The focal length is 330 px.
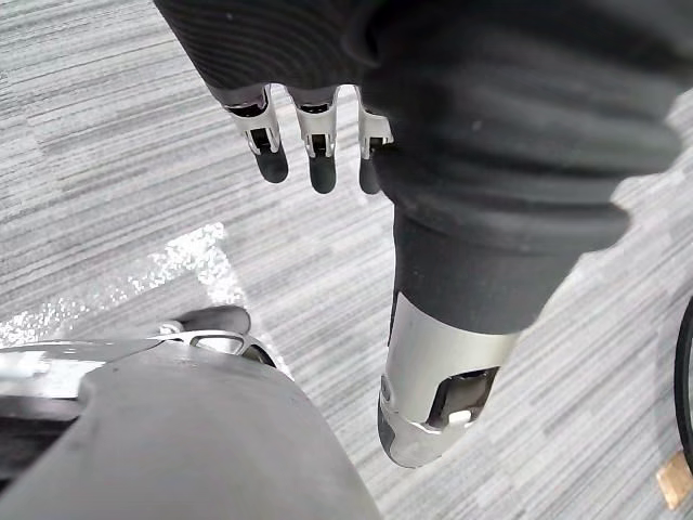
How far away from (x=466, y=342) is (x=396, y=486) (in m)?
0.635

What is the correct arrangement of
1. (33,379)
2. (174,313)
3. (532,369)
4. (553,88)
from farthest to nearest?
(532,369)
(174,313)
(33,379)
(553,88)

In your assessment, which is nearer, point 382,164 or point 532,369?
point 382,164

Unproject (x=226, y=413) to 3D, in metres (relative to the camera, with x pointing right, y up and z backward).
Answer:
(-0.049, -0.055, -0.126)

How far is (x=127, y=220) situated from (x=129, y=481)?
1.720ft

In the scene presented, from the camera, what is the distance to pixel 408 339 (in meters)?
0.079

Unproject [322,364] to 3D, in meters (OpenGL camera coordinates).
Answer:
(-0.058, -0.162, -0.563)

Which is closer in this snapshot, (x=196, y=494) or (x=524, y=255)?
(x=524, y=255)

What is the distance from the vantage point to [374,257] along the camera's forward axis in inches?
23.84

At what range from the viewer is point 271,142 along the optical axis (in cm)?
15.8

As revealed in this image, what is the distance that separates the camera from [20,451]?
11.1 centimetres

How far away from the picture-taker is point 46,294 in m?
0.472

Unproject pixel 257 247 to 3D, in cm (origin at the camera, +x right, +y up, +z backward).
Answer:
(-16.5, 3.8, -55.0)

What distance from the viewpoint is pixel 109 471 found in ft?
0.298

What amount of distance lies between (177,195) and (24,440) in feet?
1.561

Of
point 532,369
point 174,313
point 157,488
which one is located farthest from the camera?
point 532,369

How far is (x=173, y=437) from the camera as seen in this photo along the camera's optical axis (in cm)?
10.8

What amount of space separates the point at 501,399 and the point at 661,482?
0.502 m

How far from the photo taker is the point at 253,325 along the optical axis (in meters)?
0.538

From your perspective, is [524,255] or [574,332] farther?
[574,332]

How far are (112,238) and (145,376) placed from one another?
1.480ft

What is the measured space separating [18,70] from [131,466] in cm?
69.4

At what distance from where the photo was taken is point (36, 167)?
48.2 centimetres
